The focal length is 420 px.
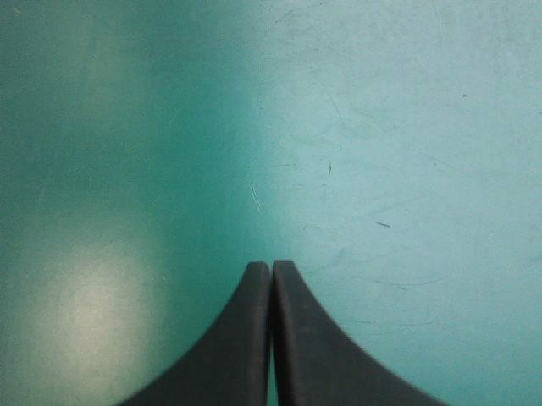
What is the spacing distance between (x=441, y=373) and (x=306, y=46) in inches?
9.07

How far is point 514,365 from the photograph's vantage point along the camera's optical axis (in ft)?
0.843

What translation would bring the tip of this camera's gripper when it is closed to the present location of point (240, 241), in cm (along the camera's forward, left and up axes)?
(15.1, 1.9, -0.7)

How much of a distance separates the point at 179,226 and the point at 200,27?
5.59 inches

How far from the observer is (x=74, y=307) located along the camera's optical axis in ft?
0.863

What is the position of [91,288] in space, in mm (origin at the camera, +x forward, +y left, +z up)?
(265, 111, -67)

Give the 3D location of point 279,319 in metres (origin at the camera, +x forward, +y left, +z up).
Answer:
(0.090, -0.003, -0.029)

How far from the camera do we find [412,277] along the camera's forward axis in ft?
0.874

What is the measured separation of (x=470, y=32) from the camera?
0.300 m

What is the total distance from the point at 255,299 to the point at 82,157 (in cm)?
22.8

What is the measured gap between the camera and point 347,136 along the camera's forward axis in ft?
0.935

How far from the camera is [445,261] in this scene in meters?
0.269

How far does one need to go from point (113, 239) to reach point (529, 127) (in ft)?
0.940

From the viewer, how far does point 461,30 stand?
300mm

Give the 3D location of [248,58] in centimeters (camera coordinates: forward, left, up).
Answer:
(29.6, 1.3, 8.7)

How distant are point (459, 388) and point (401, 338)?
0.142ft

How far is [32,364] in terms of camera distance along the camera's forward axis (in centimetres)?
25.7

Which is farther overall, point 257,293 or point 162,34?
point 162,34

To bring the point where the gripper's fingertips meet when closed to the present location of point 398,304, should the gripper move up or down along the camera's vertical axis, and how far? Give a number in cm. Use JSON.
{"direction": "down", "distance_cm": 4.5}

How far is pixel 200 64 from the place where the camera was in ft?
0.966

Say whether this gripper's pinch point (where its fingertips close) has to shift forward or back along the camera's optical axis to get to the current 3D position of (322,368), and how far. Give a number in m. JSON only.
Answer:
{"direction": "back", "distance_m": 0.052}

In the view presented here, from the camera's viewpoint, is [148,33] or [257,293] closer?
[257,293]

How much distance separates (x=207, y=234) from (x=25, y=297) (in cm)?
11.8

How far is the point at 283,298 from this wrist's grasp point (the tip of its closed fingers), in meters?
0.027
